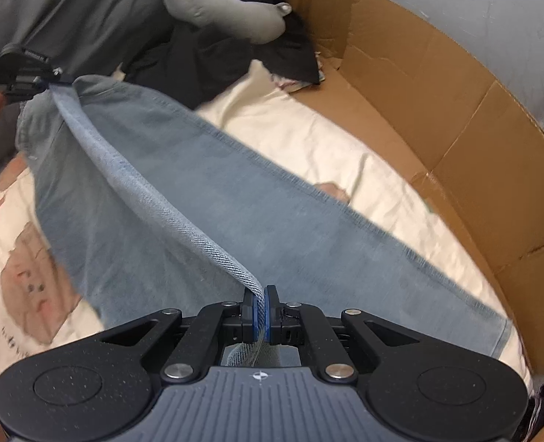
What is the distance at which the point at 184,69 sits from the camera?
39.0 centimetres

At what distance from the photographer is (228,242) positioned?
342mm

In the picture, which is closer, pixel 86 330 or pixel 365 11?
pixel 86 330

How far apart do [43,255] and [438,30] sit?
698mm

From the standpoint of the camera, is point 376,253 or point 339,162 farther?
point 339,162

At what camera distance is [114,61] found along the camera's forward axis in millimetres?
439

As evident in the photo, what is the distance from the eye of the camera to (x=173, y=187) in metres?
0.372

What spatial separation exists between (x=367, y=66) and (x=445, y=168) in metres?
0.245

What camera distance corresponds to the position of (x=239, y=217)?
0.355 m

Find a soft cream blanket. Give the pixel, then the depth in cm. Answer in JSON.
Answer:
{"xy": [323, 139], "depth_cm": 41.5}

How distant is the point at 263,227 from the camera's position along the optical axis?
1.146ft

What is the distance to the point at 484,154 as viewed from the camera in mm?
298

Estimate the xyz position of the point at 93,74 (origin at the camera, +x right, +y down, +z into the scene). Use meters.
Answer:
(-0.386, -0.324, 0.435)

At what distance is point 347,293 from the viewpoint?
1.042 ft

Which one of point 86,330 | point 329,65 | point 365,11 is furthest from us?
point 329,65

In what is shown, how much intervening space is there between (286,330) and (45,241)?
43.7 cm

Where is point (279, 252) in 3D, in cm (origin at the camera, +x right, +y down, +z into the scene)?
(0.9, 3.9, 33.6)

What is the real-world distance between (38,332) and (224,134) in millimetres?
430
